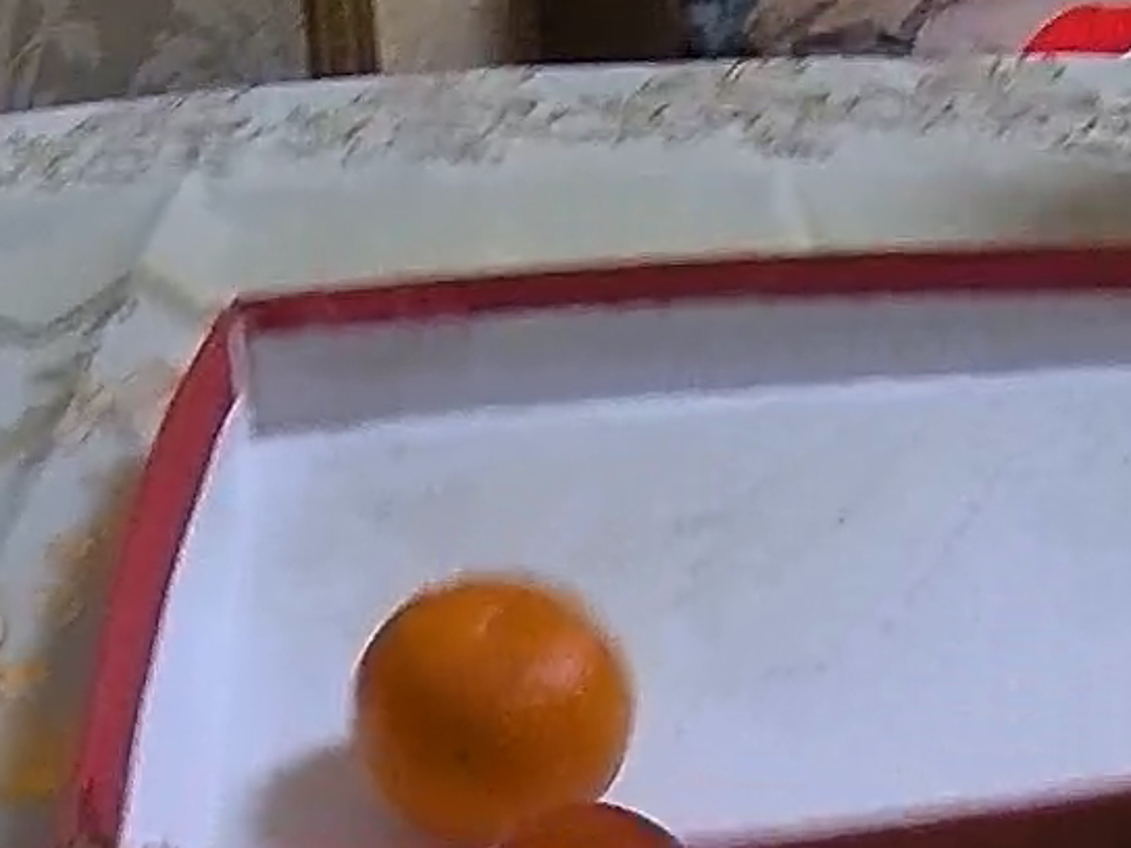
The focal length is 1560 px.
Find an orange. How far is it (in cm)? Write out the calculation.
Position in the image: (494, 709)
Edges: (357, 755), (615, 650)
Size in pixels = √((615 − 357)² + (755 − 650)²) = 279 px
Real size ≈ 4.3 cm
Distance = focal length × real size ÷ size in pixels = 1560 × 4.3 ÷ 279 = 24.0 cm
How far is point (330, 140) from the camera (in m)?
0.581
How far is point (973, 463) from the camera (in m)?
0.349
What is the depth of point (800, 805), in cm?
25.5
